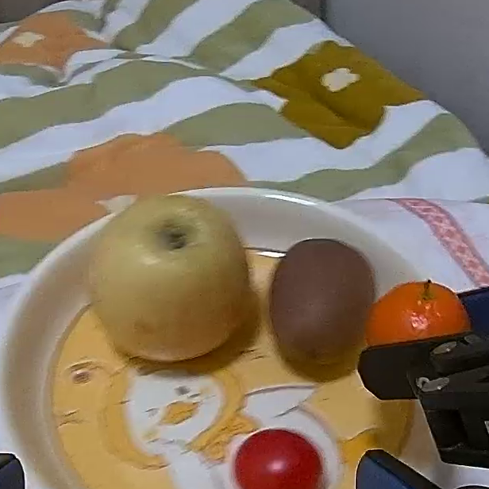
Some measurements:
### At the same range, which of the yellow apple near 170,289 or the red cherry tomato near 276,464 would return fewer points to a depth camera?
the red cherry tomato

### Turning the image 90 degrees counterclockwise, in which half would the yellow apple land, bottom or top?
bottom

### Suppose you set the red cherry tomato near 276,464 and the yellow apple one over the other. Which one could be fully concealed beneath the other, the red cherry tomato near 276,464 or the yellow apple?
the red cherry tomato

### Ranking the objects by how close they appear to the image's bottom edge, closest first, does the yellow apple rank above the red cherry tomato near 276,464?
no

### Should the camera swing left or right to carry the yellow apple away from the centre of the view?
right

